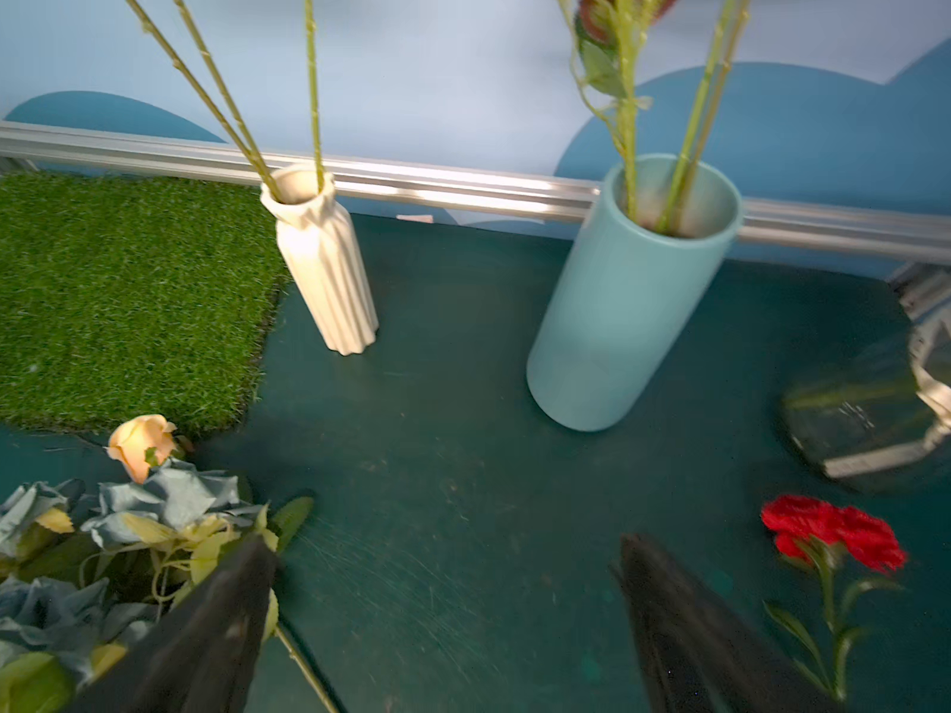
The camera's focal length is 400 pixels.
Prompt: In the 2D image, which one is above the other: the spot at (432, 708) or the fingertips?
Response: the fingertips

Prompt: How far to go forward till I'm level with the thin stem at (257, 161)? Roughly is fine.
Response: 22 cm

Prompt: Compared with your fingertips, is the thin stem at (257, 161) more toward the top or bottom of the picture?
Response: top

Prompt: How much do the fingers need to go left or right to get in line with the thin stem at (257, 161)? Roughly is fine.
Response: left by 12 cm

